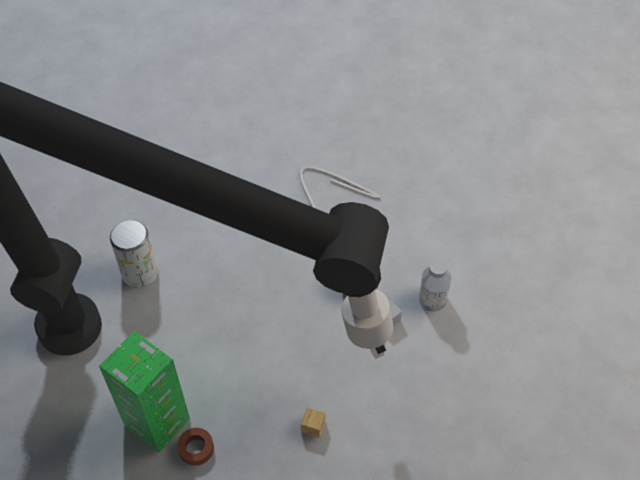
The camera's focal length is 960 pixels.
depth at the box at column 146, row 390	1.4 m
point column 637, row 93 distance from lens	2.0 m
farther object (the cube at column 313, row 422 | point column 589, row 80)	point column 589, row 80
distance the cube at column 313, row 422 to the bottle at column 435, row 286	0.3 m
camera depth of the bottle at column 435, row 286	1.6 m
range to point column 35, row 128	1.2 m
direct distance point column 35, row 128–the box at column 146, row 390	0.4 m
